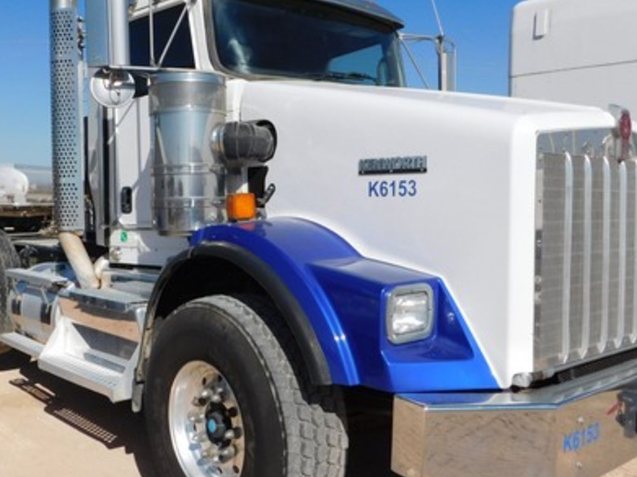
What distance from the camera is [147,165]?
449 centimetres

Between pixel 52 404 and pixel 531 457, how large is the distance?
12.6 feet

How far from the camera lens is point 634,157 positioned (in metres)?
3.40

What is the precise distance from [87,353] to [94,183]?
4.17 feet

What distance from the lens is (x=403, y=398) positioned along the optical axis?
271 centimetres

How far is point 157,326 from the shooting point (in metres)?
3.74

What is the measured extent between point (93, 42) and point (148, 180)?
1.04 metres

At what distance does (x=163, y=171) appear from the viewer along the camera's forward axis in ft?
12.6

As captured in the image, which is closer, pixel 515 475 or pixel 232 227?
pixel 515 475

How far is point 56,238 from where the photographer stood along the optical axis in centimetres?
667

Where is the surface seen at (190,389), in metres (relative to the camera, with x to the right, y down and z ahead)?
(-0.59, 0.70, 3.51)

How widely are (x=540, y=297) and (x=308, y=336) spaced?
34.4 inches

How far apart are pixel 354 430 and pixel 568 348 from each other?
1.51m

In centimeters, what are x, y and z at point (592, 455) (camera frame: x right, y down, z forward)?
(102, 81, 288)

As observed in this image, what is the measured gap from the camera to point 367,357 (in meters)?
2.73

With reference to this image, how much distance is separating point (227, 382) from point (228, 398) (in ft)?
0.50

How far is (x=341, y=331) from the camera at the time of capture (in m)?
2.79

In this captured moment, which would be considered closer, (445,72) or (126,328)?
(126,328)

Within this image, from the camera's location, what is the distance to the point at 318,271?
9.62 feet

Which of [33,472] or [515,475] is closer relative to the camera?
[515,475]

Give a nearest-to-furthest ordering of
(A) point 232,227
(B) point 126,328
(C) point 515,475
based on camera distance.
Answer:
1. (C) point 515,475
2. (A) point 232,227
3. (B) point 126,328

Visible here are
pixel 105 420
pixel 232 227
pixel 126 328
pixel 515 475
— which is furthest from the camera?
pixel 105 420

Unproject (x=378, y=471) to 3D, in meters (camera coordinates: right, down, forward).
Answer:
(0.33, 1.29, 4.27)
